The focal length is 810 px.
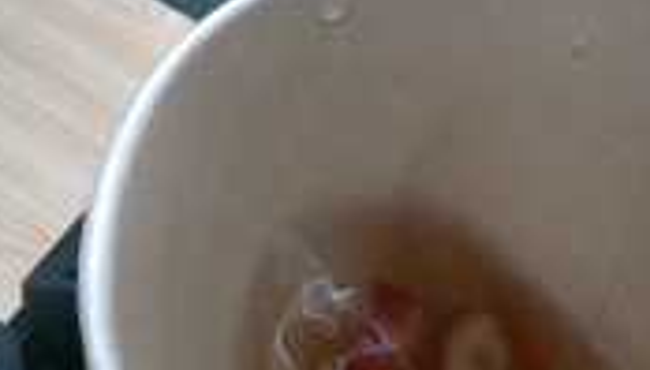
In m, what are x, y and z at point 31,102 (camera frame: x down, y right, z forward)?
(-0.045, -0.157, 0.454)

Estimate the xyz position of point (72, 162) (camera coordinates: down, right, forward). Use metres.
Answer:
(-0.012, -0.126, 0.426)

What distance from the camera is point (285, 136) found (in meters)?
0.104

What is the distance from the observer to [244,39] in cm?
9.0

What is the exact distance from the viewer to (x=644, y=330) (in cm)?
12.1

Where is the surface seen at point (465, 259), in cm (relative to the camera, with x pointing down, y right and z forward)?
(1.3, 2.5, 14.1)

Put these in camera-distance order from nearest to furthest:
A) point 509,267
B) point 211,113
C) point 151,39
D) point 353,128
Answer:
point 211,113, point 353,128, point 509,267, point 151,39

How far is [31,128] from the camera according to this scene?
0.438m

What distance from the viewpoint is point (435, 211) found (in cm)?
13.3

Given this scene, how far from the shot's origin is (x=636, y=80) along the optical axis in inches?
4.00

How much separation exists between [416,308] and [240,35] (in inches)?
2.78

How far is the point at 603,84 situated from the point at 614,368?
0.051 metres

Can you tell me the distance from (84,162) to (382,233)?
322 mm

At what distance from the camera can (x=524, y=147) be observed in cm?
12.1

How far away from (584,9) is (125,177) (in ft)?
0.198

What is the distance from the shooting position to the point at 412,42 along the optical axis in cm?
10.8

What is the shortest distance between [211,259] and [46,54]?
1.402 ft

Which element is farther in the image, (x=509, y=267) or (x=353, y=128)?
(x=509, y=267)

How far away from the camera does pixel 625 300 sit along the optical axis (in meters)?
0.124

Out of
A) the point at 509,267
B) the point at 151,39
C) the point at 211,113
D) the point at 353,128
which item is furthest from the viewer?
the point at 151,39

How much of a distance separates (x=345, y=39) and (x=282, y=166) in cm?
1.8

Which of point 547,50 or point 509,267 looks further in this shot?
point 509,267
